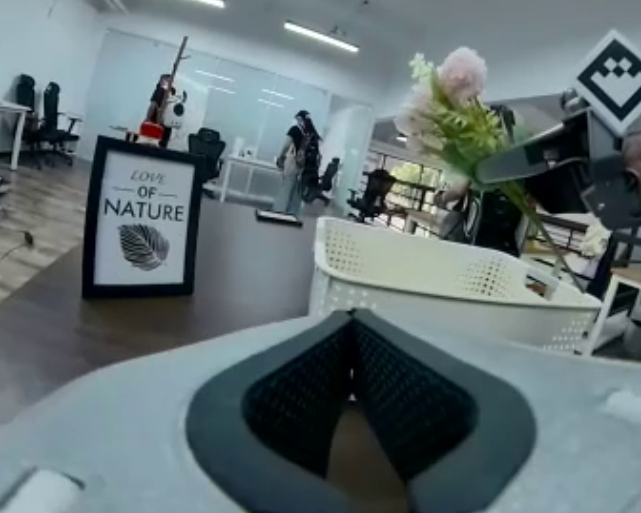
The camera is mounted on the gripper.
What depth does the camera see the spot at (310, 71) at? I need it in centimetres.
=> I'd say 439.6 cm.
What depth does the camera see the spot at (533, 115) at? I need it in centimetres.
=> I'd say 302.2 cm.
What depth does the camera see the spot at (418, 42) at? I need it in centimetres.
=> I'd say 379.4 cm.
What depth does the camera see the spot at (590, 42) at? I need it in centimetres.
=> I'd say 140.9 cm.
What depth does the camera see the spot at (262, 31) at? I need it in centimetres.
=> I'd say 398.3 cm.
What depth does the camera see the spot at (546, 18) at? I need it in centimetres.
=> I'd say 171.2 cm.
